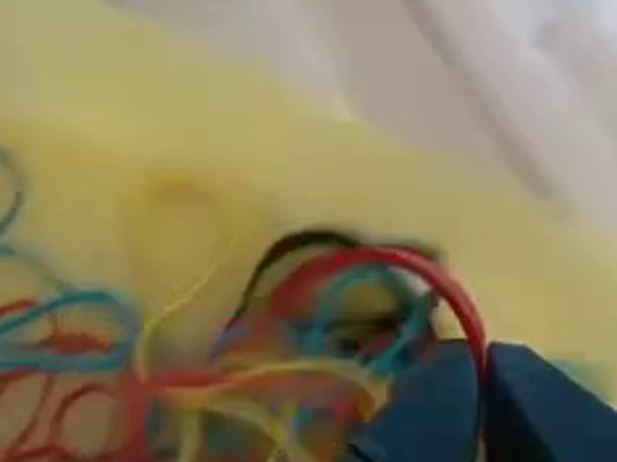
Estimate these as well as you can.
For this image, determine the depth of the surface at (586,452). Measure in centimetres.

about 7.3cm

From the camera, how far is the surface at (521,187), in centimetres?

about 32.2cm

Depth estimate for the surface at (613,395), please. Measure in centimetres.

about 28.9cm

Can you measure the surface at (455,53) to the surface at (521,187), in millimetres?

about 63mm

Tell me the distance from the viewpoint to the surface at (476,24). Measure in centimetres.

about 35.0cm

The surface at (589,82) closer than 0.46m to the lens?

yes

